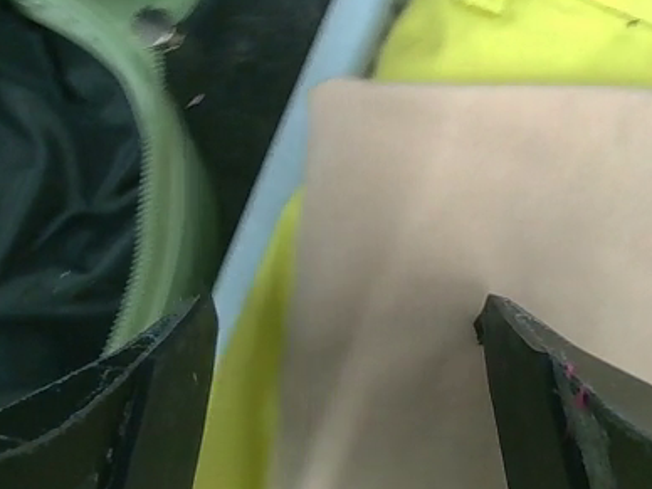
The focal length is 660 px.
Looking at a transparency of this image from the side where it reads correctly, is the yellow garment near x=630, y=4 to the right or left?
Right
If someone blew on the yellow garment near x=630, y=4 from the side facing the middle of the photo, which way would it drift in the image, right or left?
Right
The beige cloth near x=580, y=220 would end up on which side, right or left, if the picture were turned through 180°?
Left
